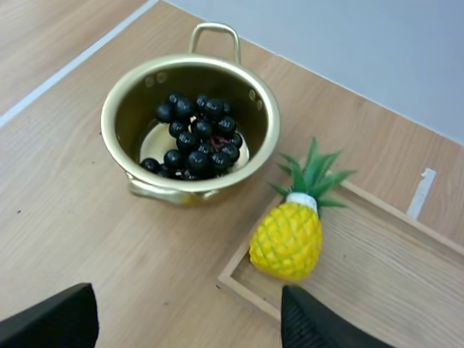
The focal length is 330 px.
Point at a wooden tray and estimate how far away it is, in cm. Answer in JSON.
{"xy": [409, 286], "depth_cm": 31.0}
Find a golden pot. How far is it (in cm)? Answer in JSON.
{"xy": [133, 136], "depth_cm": 35.5}
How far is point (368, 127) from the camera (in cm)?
40.4
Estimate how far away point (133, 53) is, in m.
0.441
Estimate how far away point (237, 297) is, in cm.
29.5
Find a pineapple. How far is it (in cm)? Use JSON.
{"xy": [286, 243], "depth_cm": 26.2}
